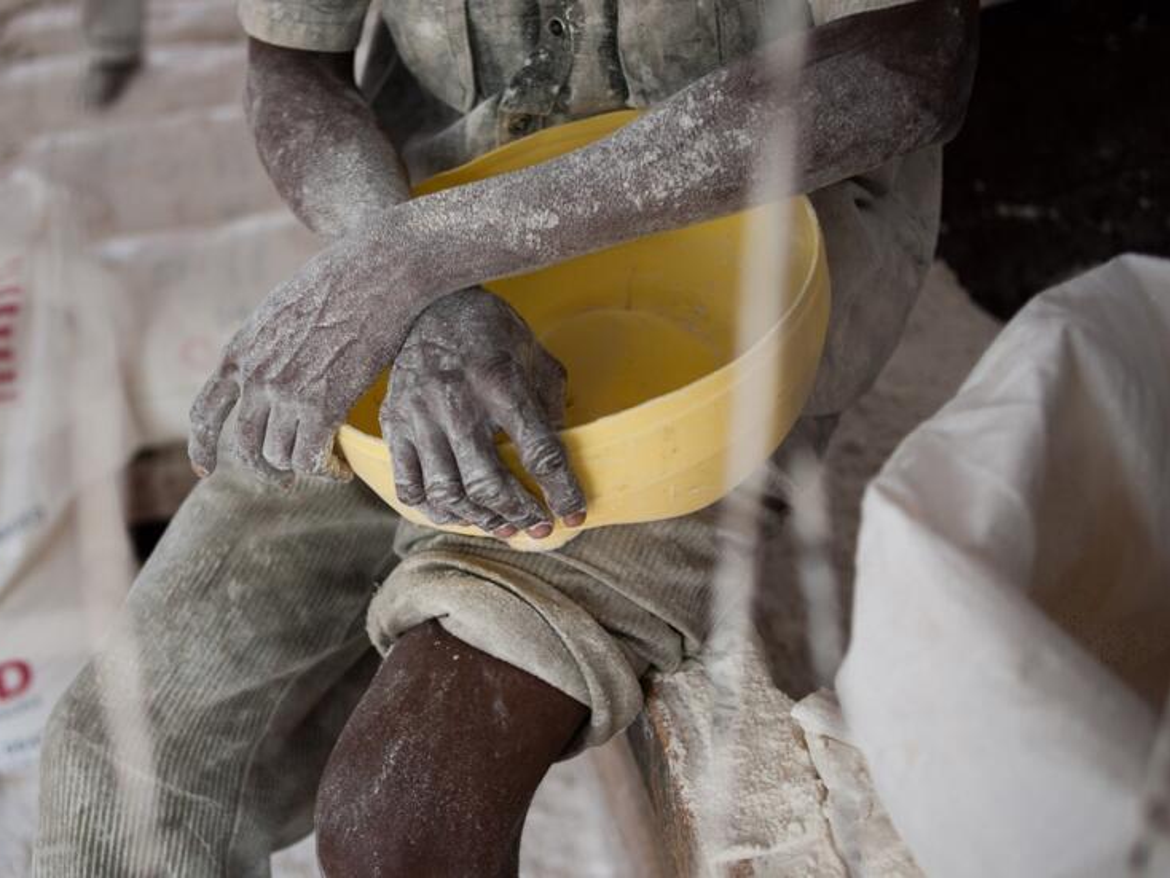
Question: Does the yellow plastic basin sit beyond the 0.71 m mark from the camera? Reply YES or NO.
Answer: YES

Question: How far away does pixel (311, 517) sit from the point where this was shot? Reply in plain English.
Answer: Roughly 1.76 m.

Question: Is pixel (657, 31) farther from the camera than pixel (158, 204), or is it the other way around? Reply in plain English.
Answer: Pixel (158, 204) is further away.

Question: Need depth of pixel (890, 652) from the camera. Reply in plain English.
Answer: Approximately 1.32 m.

